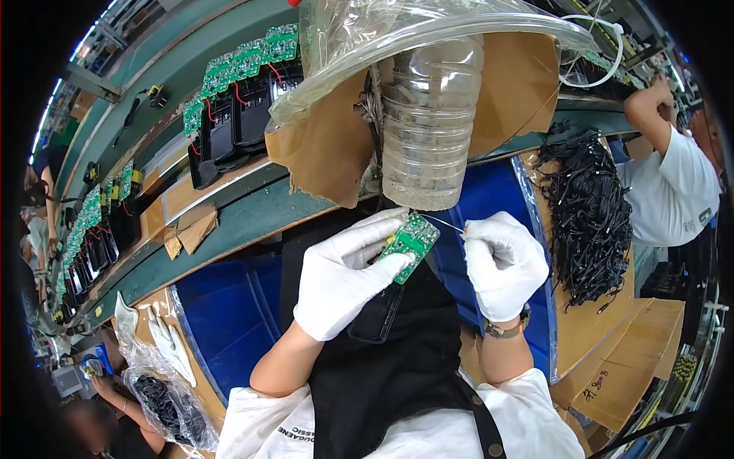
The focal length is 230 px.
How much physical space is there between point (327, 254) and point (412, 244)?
0.254 feet

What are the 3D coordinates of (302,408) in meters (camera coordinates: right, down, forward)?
(-0.099, 0.212, 0.237)

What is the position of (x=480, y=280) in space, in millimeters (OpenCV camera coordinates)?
(86, 30, 181)

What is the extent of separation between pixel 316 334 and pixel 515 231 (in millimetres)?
193

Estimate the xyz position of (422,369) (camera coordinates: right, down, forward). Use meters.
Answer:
(0.068, 0.190, 0.317)

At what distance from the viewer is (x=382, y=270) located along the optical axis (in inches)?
7.81

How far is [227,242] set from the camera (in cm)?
28.1

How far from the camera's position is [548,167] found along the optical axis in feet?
1.096

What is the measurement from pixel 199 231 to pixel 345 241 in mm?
241

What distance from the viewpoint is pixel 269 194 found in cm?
28.5

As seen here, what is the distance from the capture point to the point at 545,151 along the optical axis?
315mm

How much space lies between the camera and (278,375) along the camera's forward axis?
0.254m

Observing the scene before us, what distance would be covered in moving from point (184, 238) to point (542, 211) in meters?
0.587

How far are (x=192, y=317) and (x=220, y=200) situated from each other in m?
0.249

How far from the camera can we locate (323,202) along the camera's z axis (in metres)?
0.290

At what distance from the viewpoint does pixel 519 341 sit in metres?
0.255

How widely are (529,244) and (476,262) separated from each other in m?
0.048

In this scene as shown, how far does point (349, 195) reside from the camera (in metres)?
0.274
